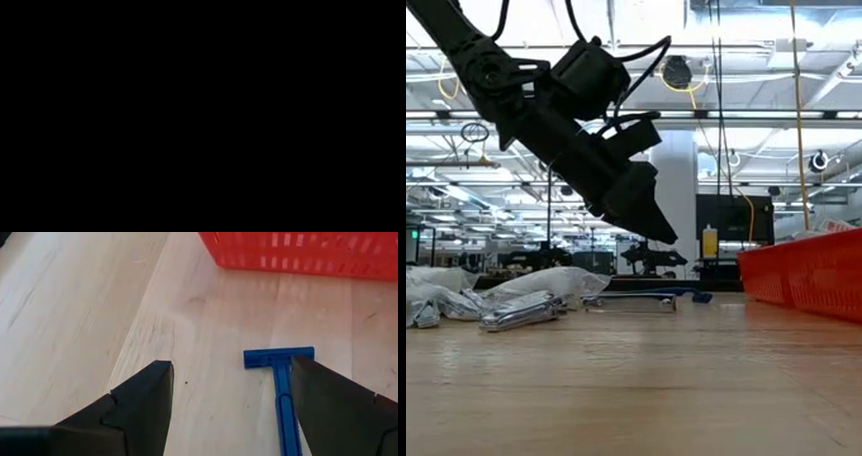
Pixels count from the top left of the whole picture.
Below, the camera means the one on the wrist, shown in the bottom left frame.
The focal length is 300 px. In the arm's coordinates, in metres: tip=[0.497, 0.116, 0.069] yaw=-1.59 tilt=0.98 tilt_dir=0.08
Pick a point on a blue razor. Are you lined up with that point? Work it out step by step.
Blue razor: at (280, 394)
Spot straight below the gripper: (240, 421)
Gap right in the picture ≈ 0.023 m
Gap up in the picture ≈ 0.013 m
Picture right, in the arm's axes = (cos(yaw), sin(yaw)) = (cos(-1.59), sin(-1.59)) = (-0.019, -1.000)
Picture up, in the arm's axes = (-sin(yaw), cos(yaw)) = (1.000, -0.019)
Move = gap right × picture right + gap up × picture up = 0.023 × (-0.019, -1.000) + 0.013 × (1.000, -0.019) = (0.013, -0.023) m
Goal = tip + move = (0.497, 0.116) + (0.013, -0.023) = (0.510, 0.093) m
Length of the move = √(0.013² + (-0.023)²) = 0.026 m
Lined up (within 0.02 m)? 0.026 ≥ 0.02, so no
